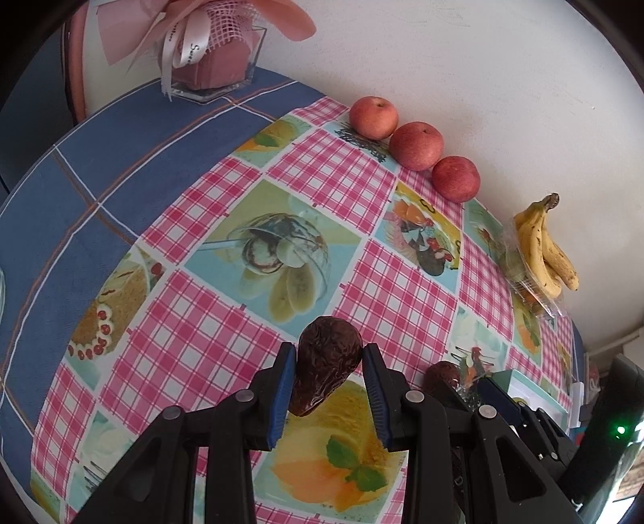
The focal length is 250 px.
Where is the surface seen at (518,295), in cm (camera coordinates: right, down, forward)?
(31.4, 1.8, 31.4)

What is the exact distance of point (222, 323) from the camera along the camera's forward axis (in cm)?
16.1

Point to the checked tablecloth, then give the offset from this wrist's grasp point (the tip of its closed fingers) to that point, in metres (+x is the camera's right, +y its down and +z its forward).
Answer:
(226, 339), offset (-0.069, 0.003, 0.027)

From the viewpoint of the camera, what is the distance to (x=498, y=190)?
342 mm

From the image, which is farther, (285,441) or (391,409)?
(285,441)

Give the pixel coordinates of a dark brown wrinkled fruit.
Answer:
(324, 365)

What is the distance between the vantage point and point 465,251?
11.25 inches

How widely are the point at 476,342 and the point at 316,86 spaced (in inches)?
18.31

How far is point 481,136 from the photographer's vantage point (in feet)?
0.951

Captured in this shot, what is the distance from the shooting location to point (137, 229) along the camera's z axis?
0.518 ft

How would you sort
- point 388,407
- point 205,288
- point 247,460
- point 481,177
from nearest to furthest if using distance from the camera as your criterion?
point 247,460 → point 388,407 → point 205,288 → point 481,177

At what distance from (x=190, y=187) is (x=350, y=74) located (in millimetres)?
324

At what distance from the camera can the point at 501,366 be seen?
24.3cm

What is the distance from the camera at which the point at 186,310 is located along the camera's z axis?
15.4 centimetres

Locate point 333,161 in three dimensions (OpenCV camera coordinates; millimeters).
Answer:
(9, -139, 256)

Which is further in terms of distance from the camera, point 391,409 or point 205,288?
point 205,288

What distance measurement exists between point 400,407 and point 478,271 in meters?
0.280

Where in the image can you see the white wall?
(483, 81)

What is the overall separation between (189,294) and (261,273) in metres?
0.057

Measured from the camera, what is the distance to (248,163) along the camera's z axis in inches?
8.62
